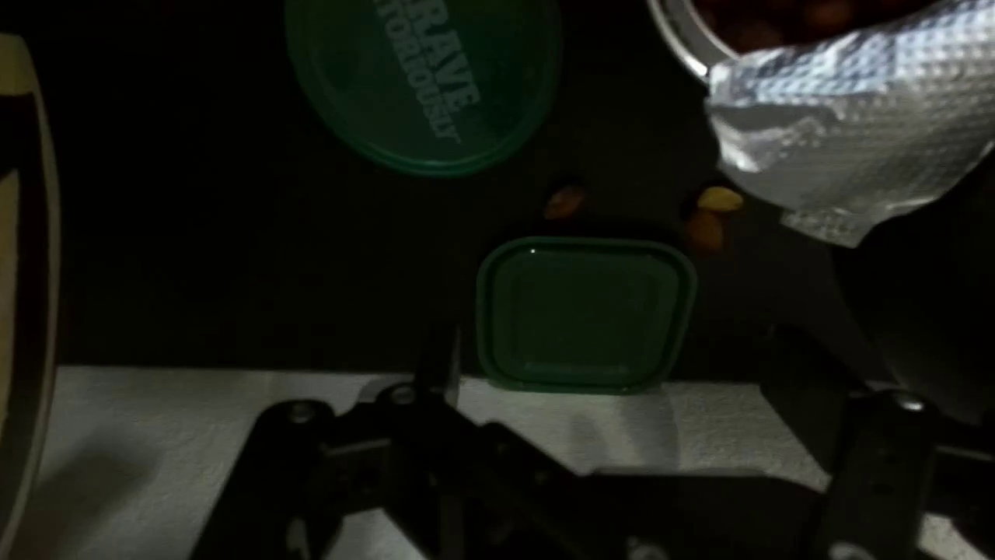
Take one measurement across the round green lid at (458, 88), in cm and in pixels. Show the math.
True span: about 8.3 cm
Edges: (302, 88), (555, 88)
Span in pixels = 555 - 302 = 253 px
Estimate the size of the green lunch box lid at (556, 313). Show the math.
True span: about 9.2 cm
Edges: (476, 311), (688, 318)
Span in pixels = sqrt((688 - 476)^2 + (318 - 311)^2) = 212 px
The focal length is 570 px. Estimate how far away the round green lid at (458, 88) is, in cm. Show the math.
Depth = focal length * true span / span in pixels = 570 * 8.3 / 253 = 18.7 cm
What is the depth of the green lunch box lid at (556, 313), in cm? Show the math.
Depth = focal length * true span / span in pixels = 570 * 9.2 / 212 = 24.7 cm
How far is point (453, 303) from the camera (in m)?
0.25
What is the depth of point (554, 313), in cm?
25.1
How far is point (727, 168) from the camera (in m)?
0.13
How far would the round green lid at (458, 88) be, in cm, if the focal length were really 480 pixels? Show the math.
Depth = focal length * true span / span in pixels = 480 * 8.3 / 253 = 15.7 cm
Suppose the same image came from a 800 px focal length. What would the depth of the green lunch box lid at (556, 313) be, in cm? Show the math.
Depth = focal length * true span / span in pixels = 800 * 9.2 / 212 = 34.7 cm
